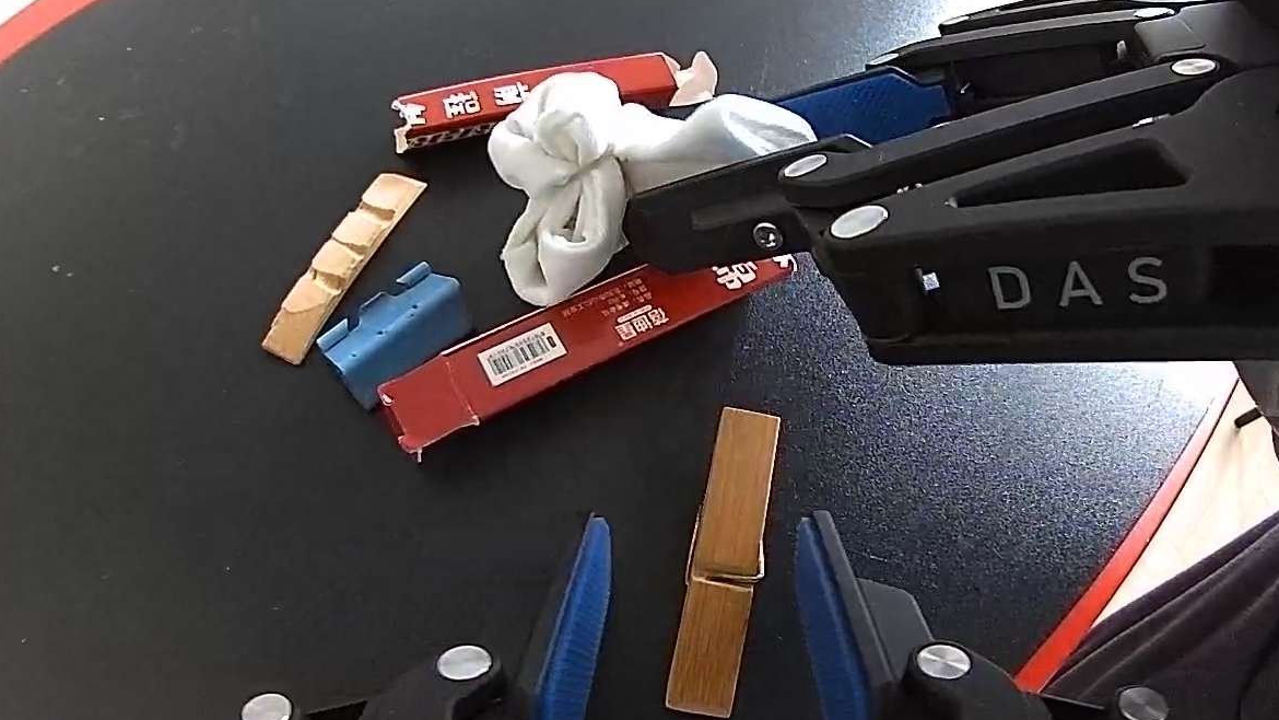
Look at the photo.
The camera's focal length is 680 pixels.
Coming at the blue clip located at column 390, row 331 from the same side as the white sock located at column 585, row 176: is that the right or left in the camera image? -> right
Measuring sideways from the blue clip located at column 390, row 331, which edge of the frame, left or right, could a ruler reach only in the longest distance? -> right
